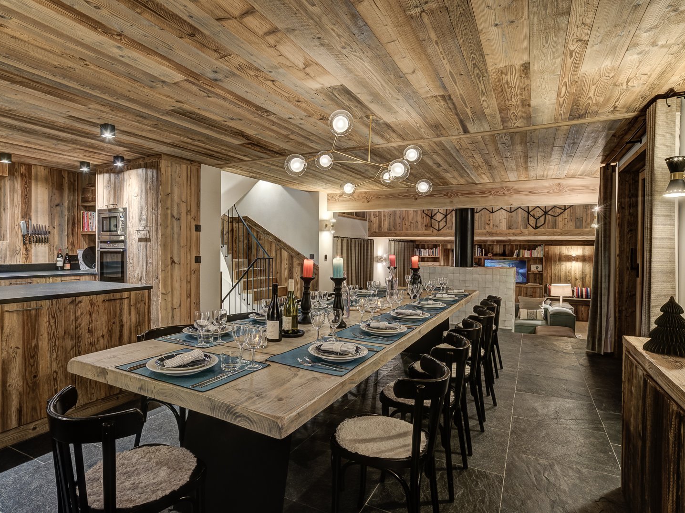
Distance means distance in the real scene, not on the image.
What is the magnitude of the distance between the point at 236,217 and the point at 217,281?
8.71 ft

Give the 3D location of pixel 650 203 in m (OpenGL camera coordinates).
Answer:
(2.23, 0.38, -2.95)

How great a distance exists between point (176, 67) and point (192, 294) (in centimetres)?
324

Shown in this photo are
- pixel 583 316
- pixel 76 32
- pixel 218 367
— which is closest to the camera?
pixel 218 367

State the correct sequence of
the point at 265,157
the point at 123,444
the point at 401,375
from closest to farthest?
1. the point at 123,444
2. the point at 401,375
3. the point at 265,157

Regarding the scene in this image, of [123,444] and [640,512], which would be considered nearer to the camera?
[640,512]

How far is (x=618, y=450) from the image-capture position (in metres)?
2.57

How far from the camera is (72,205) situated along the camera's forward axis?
573 centimetres

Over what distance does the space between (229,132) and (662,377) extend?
3.63 metres

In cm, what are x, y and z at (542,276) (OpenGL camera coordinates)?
(600, -61, -1208)

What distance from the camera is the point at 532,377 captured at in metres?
4.05

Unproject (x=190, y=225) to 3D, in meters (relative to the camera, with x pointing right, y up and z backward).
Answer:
(-1.97, 0.40, -4.95)

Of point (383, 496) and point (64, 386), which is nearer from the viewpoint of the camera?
point (383, 496)

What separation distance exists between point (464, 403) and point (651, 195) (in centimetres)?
205

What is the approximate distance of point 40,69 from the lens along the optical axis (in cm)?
241

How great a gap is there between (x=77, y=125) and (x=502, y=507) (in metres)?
4.33

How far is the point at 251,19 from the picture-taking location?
191 centimetres

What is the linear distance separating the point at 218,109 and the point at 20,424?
8.71 ft

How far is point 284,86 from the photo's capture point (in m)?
2.74

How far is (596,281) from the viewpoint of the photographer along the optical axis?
5082mm

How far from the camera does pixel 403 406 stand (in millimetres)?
2060

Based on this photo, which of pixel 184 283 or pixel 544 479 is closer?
pixel 544 479

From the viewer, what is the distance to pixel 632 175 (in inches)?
179
